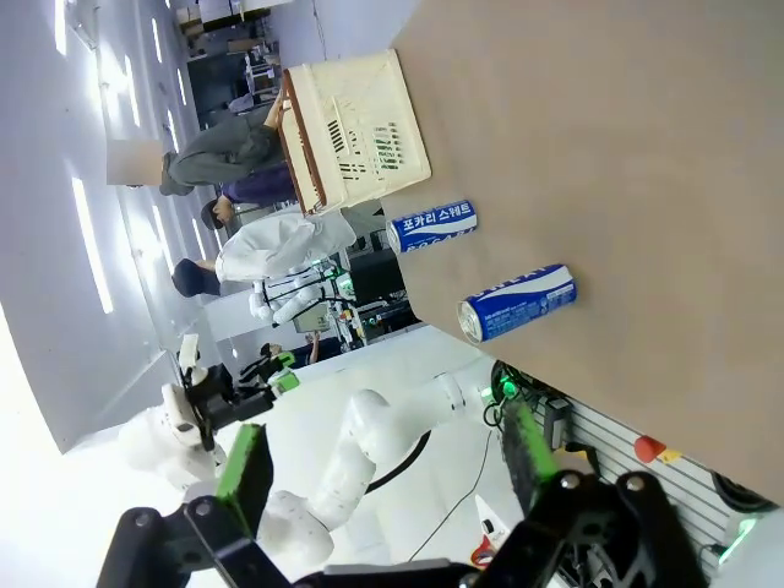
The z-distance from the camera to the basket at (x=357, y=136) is 72 cm.
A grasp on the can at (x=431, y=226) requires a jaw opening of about 5 cm.
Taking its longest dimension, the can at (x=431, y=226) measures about 14 cm.
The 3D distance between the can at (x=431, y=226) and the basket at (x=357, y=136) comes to 22 cm.
